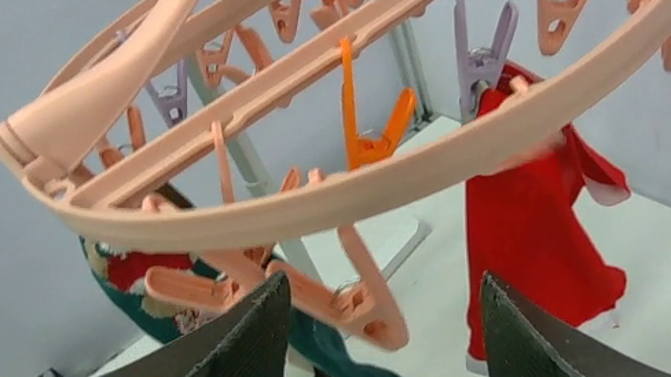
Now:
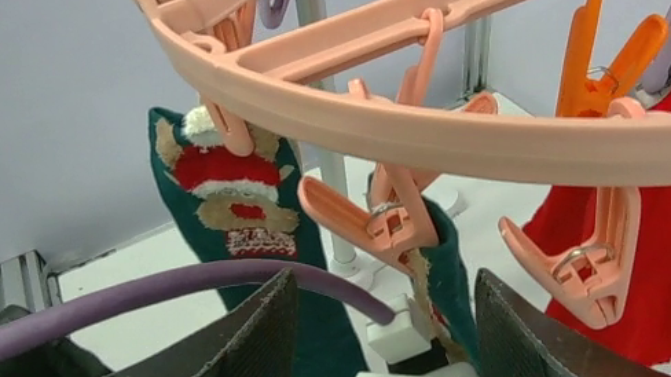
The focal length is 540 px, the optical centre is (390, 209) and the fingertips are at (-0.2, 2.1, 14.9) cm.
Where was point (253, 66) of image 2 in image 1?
[83, 202]
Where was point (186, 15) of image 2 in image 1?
[47, 168]
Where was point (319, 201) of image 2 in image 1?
[166, 284]
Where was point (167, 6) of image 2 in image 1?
[30, 166]
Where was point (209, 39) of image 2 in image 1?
[66, 182]
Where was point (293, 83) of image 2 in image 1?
[114, 208]
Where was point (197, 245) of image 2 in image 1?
[156, 333]
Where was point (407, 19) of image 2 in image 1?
[202, 133]
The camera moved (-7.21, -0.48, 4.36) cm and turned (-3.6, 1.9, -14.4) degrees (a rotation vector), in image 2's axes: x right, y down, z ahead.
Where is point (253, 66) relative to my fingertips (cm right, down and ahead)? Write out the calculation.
Same point in image 1: (83, 202)
Lens distortion: small
Corrected for the turn = (83, 202) rotated by (3.6, -1.9, 14.4) degrees = (73, 87)
Disparity in x = 73 - 253 = -180 px
Pixels from centre = 73 - 390 = -317 px
Depth = (focal length × move right - pixels from centre × move ahead) / disparity = (540 × (-7.21) - (-317) × 4.36) / (-180) = (-3893.4 - (-1382.12)) / (-180) = -2511.28 / (-180) = 14.0 cm
Right of the camera = (x - centre x) × depth / focal length = (253 - 390) × 14.0 / 540 = -3.6 cm
Down from the camera = (y - centre y) × depth / focal length = (66 - 209) × 14.0 / 540 = -3.7 cm
Offset = (right, down, depth) - fingertips = (-3.6, -3.7, 14.0) - (-0.2, 2.1, 14.9) = (-3.4, -5.8, -0.9) cm
Between the fingers? no
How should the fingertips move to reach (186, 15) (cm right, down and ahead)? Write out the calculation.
Same point in image 1: (47, 168)
Lens distortion: small
Corrected for the turn = (47, 168) rotated by (3.6, -1.9, 14.4) degrees = (43, 43)
Disparity in x = 43 - 186 = -143 px
Pixels from centre = 43 - 390 = -347 px
Depth = (focal length × move right - pixels from centre × move ahead) / disparity = (540 × (-7.21) - (-347) × 4.36) / (-143) = (-3893.4 - (-1512.92)) / (-143) = -2380.48 / (-143) = 16.6 cm
Right of the camera = (x - centre x) × depth / focal length = (186 - 390) × 16.6 / 540 = -6.3 cm
Down from the camera = (y - centre y) × depth / focal length = (15 - 209) × 16.6 / 540 = -6.0 cm
Offset = (right, down, depth) - fingertips = (-6.3, -6.0, 16.6) - (-0.2, 2.1, 14.9) = (-6.1, -8.1, 1.7) cm
Between the fingers? no
